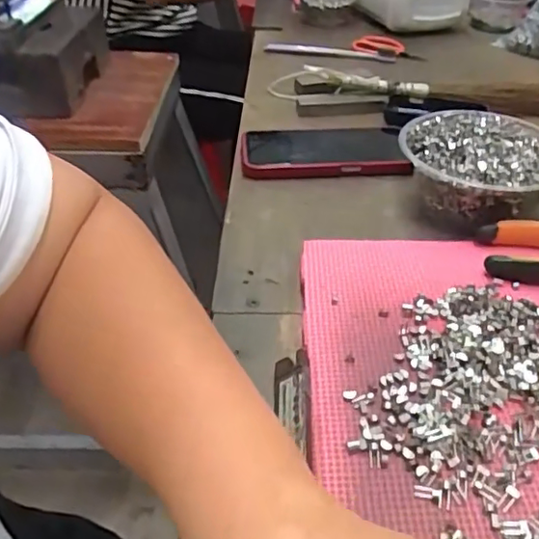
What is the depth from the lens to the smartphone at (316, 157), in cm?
56.3
